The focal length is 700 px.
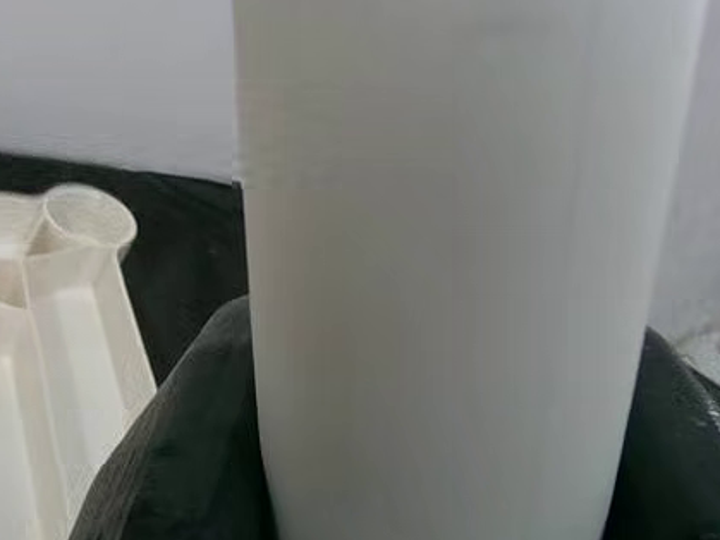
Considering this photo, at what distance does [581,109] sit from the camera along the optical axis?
5.4cm

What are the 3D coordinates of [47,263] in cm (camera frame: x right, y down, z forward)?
(-16.4, -0.3, 36.6)

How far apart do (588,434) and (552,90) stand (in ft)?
0.091

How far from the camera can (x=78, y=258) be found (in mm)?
379

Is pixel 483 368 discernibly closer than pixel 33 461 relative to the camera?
Yes

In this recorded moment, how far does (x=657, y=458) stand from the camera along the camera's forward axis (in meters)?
0.059

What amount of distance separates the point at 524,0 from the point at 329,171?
1.9cm

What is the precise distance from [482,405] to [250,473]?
0.022 meters

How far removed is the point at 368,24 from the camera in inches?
2.09

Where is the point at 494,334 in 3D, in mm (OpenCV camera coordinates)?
(10, 5, 53)

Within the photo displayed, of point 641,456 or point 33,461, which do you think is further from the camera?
point 33,461

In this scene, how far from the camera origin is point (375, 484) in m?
0.056

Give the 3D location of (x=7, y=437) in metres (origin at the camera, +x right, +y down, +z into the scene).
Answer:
(-0.148, 0.070, 0.291)

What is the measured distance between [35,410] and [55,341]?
45 millimetres

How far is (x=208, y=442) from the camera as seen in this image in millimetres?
60

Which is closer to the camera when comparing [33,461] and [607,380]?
[607,380]

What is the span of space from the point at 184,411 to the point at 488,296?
0.098ft

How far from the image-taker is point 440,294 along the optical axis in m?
0.053

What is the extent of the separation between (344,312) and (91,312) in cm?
34.2

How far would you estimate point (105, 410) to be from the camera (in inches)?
12.32

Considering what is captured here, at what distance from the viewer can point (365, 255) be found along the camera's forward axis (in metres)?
0.053
